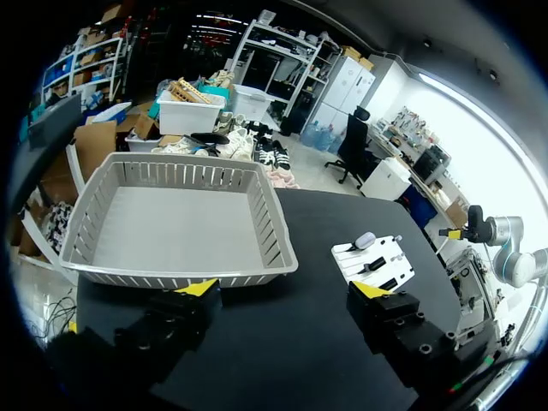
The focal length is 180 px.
Estimate the camera's range to the point at x=358, y=217. Answer in m.
around 0.54m

Looking from the camera, how much further away is the point at x=394, y=179 than the point at x=206, y=358 (m)?
around 1.88m

Give an estimate of the distance between the point at x=358, y=217 and the point at x=261, y=314. Answer in m.
around 0.42m

does the point at x=434, y=188 sit closer to the lens than the point at x=261, y=314 does
Reply YES or NO.
NO

The point at x=354, y=78 closer than 4m to the lens? Reply YES or NO.
YES

Depth to the point at x=301, y=136, please. Answer in m.
around 2.98m

